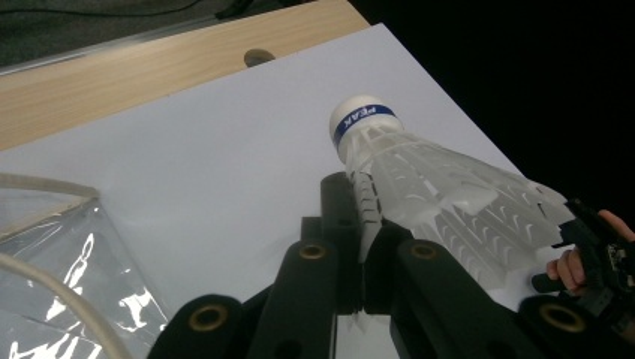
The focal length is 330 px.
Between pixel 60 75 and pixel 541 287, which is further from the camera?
pixel 541 287

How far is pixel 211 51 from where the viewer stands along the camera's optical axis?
18.00 inches

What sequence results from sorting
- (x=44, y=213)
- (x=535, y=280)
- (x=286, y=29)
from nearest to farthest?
(x=44, y=213), (x=535, y=280), (x=286, y=29)

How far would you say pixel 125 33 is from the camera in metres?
1.19

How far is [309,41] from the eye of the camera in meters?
0.53

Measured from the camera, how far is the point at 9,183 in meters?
0.22

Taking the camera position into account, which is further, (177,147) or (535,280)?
(535,280)

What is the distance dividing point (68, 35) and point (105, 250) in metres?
1.20

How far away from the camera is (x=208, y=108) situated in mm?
392

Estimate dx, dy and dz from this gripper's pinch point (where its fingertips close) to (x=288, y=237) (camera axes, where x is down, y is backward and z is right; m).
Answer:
(0.056, -0.243, -0.042)

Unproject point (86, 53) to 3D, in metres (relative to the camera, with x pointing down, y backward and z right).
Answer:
(-0.433, -1.100, -0.792)

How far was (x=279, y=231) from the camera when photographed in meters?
0.36

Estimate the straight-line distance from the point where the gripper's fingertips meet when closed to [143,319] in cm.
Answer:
25.8

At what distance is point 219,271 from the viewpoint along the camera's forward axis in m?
0.32

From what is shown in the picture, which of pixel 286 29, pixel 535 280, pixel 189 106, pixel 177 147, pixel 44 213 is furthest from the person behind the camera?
pixel 286 29

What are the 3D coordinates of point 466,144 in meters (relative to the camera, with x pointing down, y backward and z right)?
(-0.056, -0.516, 0.236)

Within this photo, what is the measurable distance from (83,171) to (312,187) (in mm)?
237

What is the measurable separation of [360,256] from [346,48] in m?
0.50

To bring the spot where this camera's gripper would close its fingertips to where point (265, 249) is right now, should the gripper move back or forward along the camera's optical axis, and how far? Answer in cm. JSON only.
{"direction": "forward", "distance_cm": 23.0}

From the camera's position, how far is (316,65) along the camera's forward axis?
48.3cm

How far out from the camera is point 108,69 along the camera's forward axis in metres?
0.39

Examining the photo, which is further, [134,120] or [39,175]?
[134,120]

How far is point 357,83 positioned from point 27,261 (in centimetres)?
43.6

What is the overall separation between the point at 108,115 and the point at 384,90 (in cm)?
37.3

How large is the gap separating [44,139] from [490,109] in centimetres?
91.8

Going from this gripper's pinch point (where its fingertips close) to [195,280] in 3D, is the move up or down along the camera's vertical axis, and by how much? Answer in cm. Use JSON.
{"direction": "down", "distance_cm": 8.9}

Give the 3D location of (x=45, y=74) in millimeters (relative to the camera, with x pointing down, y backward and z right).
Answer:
(-119, -364, -308)
